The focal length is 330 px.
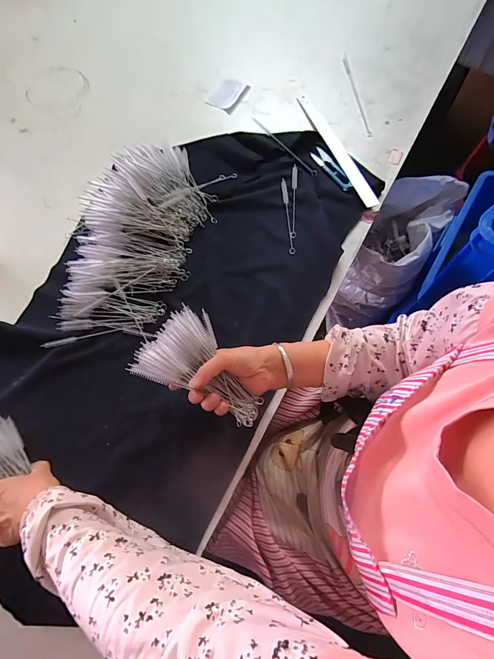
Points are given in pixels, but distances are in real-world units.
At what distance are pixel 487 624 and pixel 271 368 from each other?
296 mm

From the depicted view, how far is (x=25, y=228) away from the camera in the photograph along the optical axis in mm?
644

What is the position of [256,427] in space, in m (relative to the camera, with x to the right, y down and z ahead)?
(0.013, 0.149, 0.465)

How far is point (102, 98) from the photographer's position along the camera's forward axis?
29.63 inches

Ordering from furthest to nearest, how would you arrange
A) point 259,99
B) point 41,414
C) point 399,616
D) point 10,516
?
1. point 259,99
2. point 41,414
3. point 10,516
4. point 399,616

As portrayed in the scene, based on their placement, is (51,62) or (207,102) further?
(51,62)

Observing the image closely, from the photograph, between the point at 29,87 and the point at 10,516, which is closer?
the point at 10,516

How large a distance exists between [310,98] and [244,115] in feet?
0.48

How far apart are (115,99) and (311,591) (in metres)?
0.96

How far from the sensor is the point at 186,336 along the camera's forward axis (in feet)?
1.37

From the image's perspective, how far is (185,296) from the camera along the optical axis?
1.821 feet

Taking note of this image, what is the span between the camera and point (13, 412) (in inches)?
18.79

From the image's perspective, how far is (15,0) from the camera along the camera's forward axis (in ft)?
3.14

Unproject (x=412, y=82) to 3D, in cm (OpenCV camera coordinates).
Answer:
(35.6, -52.0, 75.8)

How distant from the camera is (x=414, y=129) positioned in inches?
27.17

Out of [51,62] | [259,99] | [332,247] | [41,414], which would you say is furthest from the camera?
[51,62]

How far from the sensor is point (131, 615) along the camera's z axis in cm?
22.6

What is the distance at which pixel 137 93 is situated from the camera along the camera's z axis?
2.282ft

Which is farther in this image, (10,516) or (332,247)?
(332,247)

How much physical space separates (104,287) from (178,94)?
0.45 meters

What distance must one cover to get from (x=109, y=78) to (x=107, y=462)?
789mm

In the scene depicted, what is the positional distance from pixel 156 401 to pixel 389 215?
0.88m

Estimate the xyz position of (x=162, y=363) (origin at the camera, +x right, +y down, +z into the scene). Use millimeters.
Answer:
(-106, 47, 407)
